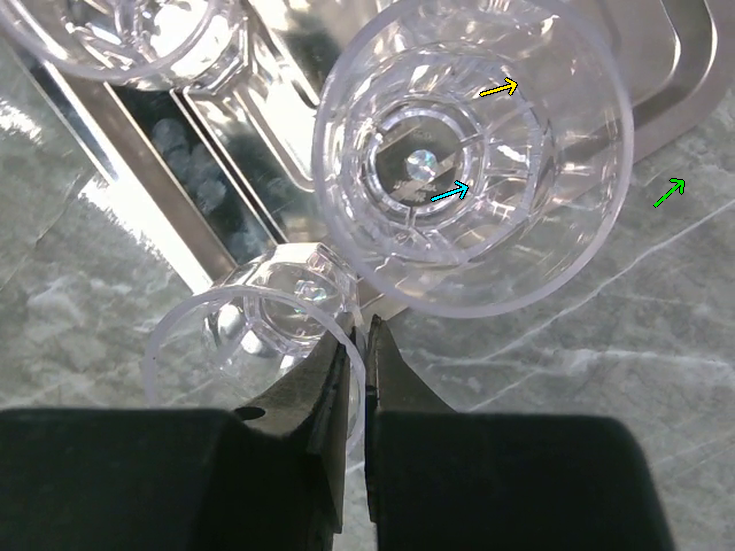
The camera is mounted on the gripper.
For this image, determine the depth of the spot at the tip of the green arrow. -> I'd say 21.2 cm.
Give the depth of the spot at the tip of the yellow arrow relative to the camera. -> It's 19.4 cm away.
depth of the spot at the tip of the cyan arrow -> Approximately 20.5 cm.
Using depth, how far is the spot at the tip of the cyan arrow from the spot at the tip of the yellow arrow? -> ~4.8 cm
